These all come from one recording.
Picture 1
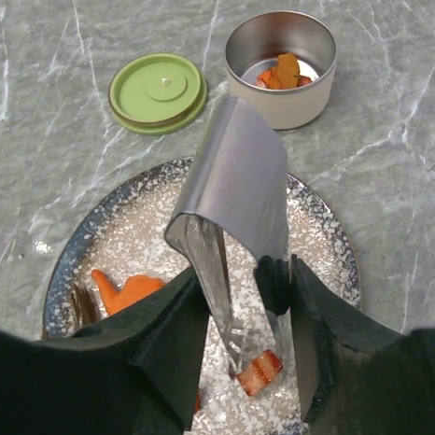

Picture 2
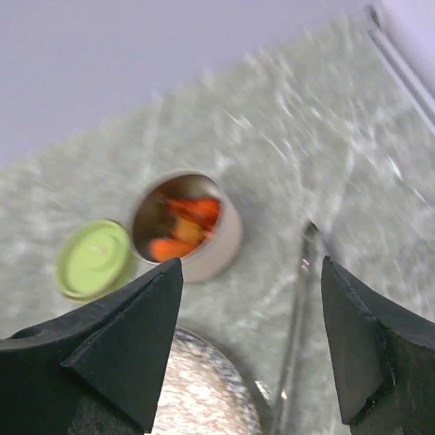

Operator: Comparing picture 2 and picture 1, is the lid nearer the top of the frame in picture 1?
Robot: yes
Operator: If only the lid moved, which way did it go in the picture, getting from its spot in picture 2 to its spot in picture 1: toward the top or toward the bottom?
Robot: toward the top
